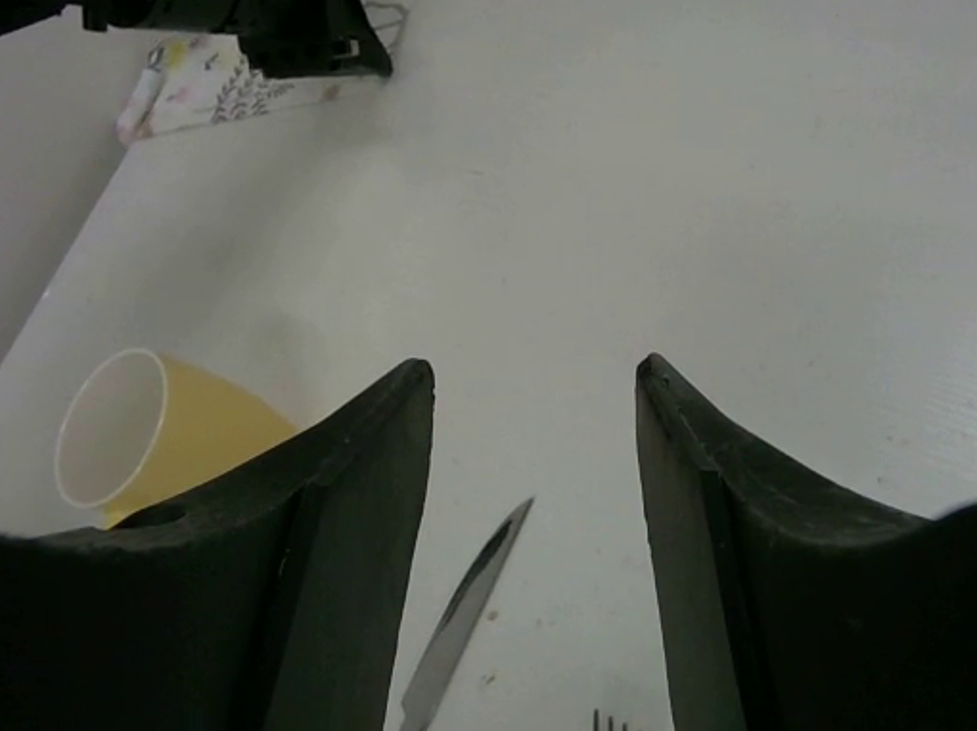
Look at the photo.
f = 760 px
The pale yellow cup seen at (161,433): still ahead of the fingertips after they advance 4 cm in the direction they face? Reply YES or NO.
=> YES.
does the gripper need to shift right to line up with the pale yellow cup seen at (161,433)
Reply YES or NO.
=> NO.
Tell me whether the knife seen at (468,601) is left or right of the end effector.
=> left
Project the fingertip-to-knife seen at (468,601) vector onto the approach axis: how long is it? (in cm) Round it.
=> 3
